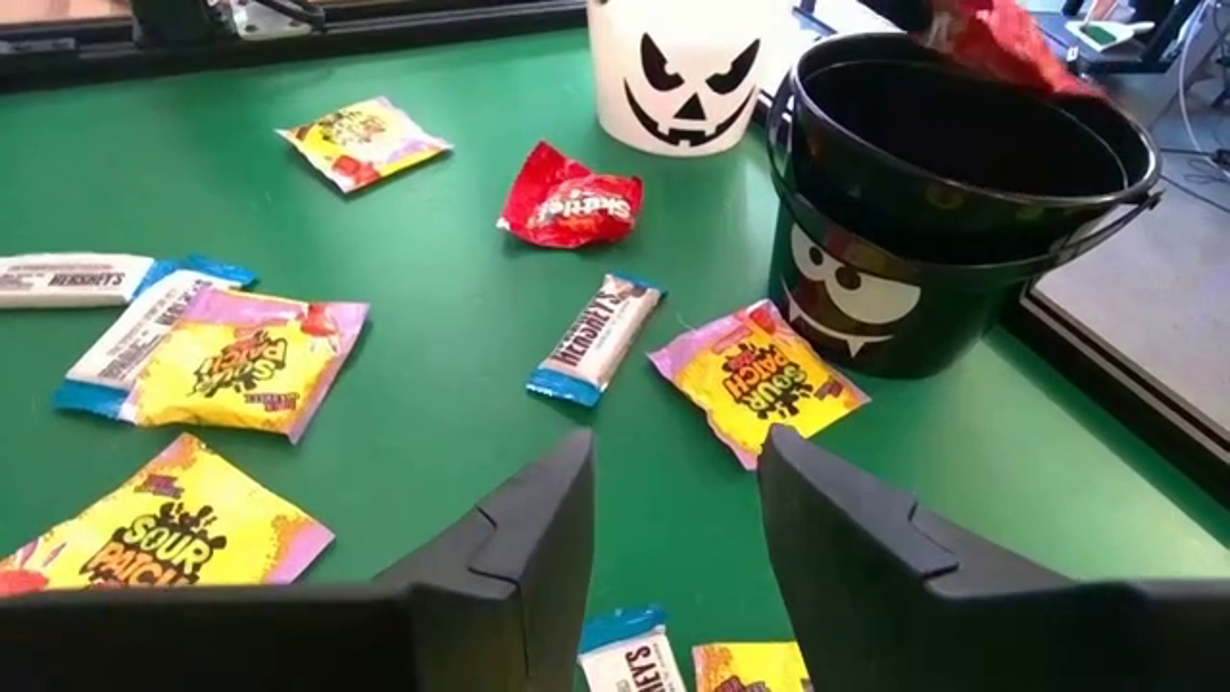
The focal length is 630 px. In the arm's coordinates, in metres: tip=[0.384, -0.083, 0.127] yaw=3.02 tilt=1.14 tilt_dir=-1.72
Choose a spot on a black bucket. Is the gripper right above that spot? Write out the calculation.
Black bucket: pixel (958, 193)
Spot straight below the gripper: (632, 681)
Gap right in the picture ≈ 0.106 m
Gap up in the picture ≈ 0.129 m
Picture right, in the arm's axes = (cos(yaw), sin(yaw)) = (cos(3.02), sin(3.02)) = (-0.993, 0.121)
Picture up, in the arm's axes = (-sin(yaw), cos(yaw)) = (-0.121, -0.993)
Move = gap right × picture right + gap up × picture up = 0.106 × (-0.993, 0.121) + 0.129 × (-0.121, -0.993) = (-0.121, -0.115) m
Goal = tip + move = (0.384, -0.083) + (-0.121, -0.115) = (0.263, -0.198) m
Distance to move = √((-0.121)² + (-0.115)²) = 0.167 m
Lined up (within 0.02 m)? 0.167 ≥ 0.02, so no
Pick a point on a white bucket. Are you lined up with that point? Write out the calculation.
White bucket: pixel (677, 49)
Spot straight below the gripper: (632, 681)
Gap right in the picture ≈ 0.021 m
Gap up in the picture ≈ 0.324 m
Picture right, in the arm's axes = (cos(yaw), sin(yaw)) = (cos(3.02), sin(3.02)) = (-0.993, 0.121)
Picture up, in the arm's axes = (-sin(yaw), cos(yaw)) = (-0.121, -0.993)
Move = gap right × picture right + gap up × picture up = 0.021 × (-0.993, 0.121) + 0.324 × (-0.121, -0.993) = (-0.060, -0.319) m
Goal = tip + move = (0.384, -0.083) + (-0.060, -0.319) = (0.324, -0.402) m
Distance to move = √((-0.060)² + (-0.319)²) = 0.325 m
Lined up (within 0.02 m)? 0.325 ≥ 0.02, so no
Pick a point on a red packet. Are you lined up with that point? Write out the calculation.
Red packet: pixel (573, 204)
Spot straight below the gripper: (632, 681)
Gap right in the picture ≈ -0.035 m
Gap up in the picture ≈ 0.249 m
Picture right, in the arm's axes = (cos(yaw), sin(yaw)) = (cos(3.02), sin(3.02)) = (-0.993, 0.121)
Picture up, in the arm's axes = (-sin(yaw), cos(yaw)) = (-0.121, -0.993)
Move = gap right × picture right + gap up × picture up = -0.035 × (-0.993, 0.121) + 0.249 × (-0.121, -0.993) = (0.005, -0.251) m
Goal = tip + move = (0.384, -0.083) + (0.005, -0.251) = (0.389, -0.334) m
Distance to move = √(0.005² + (-0.251)²) = 0.251 m
Lined up (within 0.02 m)? 0.251 ≥ 0.02, so no
